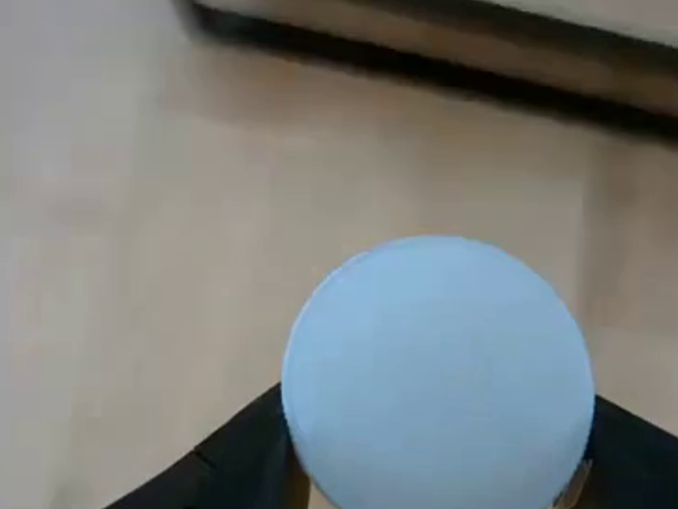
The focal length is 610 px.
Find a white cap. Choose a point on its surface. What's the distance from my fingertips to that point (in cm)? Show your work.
Where the fingertips would meet: at (433, 416), depth ≈ 11.0 cm
White cap: at (436, 380), depth ≈ 8.8 cm
Forward = object depth - fingertip depth = 8.8 - 11.0 = -2.2 cm
Right of the fingertips ≈ -0.2 cm
Down from the fingertips ≈ -0.9 cm
Total distance = √(forward² + right² + down²) = √((-2.2)² + (-0.2)² + (-0.9)²) = 2.4 cm
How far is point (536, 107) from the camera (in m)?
0.192
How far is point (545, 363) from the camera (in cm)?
8.9
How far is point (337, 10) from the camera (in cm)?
16.8
